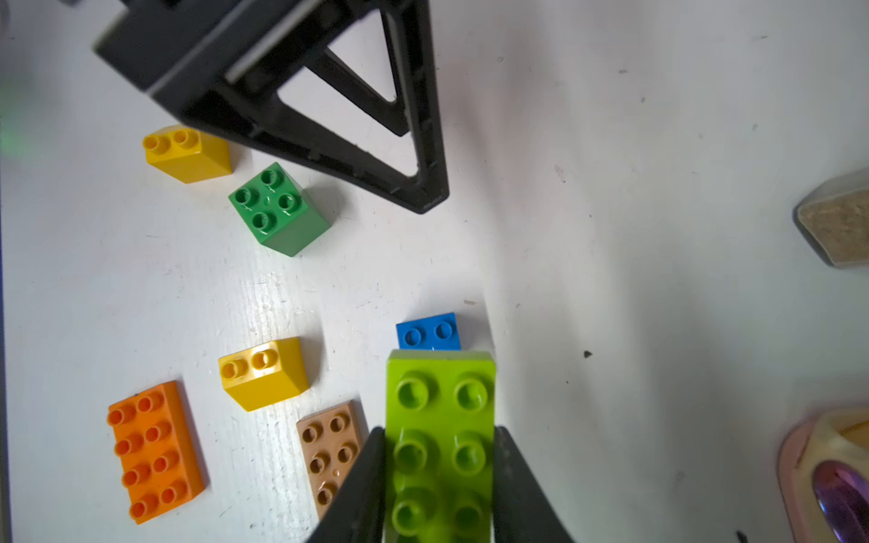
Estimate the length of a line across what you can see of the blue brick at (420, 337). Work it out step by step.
Physical size ≈ 3.3 cm
Edge pixels: (398, 341), (457, 331)
Size in the image = √((457 − 398)² + (341 − 331)²) = 60 px
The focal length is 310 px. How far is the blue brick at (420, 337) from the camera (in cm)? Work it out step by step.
Distance = focal length × physical size ÷ size in the image = 310 × 3.3 ÷ 60 = 17.1 cm
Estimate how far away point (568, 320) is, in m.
0.20
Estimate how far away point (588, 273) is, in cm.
20.5
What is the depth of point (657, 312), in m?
0.20
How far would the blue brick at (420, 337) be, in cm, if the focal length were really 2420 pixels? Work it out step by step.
Distance = focal length × physical size ÷ size in the image = 2420 × 3.3 ÷ 60 = 133.1 cm
